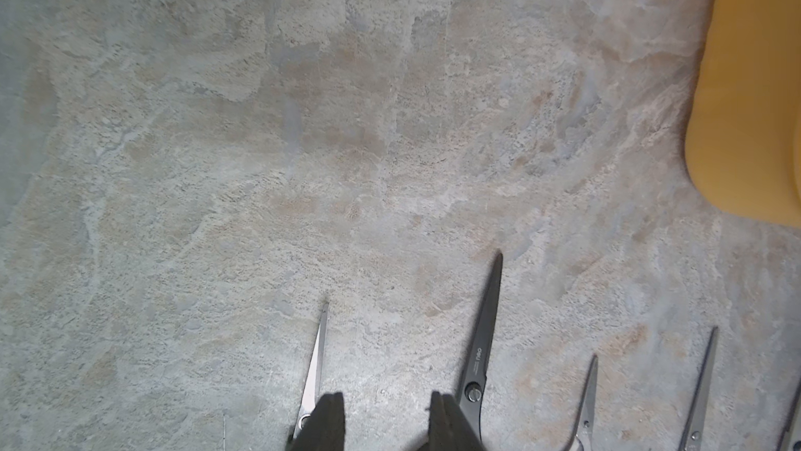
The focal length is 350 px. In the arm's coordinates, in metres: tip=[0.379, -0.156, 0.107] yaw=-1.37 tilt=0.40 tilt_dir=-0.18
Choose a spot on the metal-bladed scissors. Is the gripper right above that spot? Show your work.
Metal-bladed scissors: at (474, 373)
Going straight down, the gripper lands at: (367, 282)
Offset right in the image ≈ 0.059 m
Offset up in the image ≈ -0.051 m
Image right, in the arm's axes = (cos(yaw), sin(yaw)) = (cos(-1.37), sin(-1.37)) = (0.199, -0.980)
Image up, in the arm's axes = (-sin(yaw), cos(yaw)) = (0.980, 0.199)
Move = offset right · image right + offset up · image up = 0.059 · (0.199, -0.980) + (-0.051) · (0.980, 0.199) = (-0.038, -0.068) m
Goal = tip + move = (0.379, -0.156) + (-0.038, -0.068) = (0.341, -0.224) m
Length of the move = √((-0.038)² + (-0.068)²) = 0.078 m
Lined up (within 0.02 m)? 0.078 ≥ 0.02, so no
